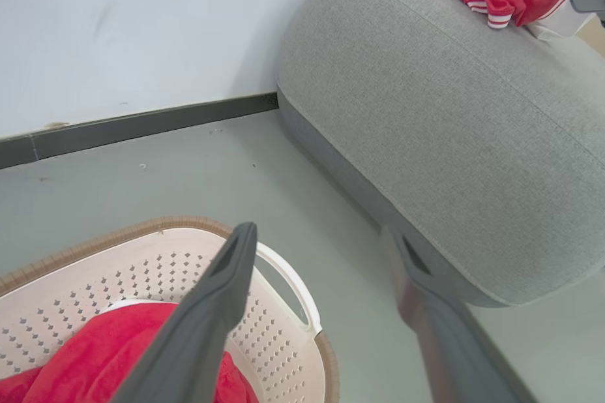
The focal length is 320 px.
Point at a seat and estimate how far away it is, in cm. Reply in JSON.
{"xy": [463, 124], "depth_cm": 38.7}
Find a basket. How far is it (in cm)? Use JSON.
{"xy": [40, 265], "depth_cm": 21.9}
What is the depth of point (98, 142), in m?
0.48
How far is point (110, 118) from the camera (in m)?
0.47
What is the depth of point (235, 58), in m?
0.55
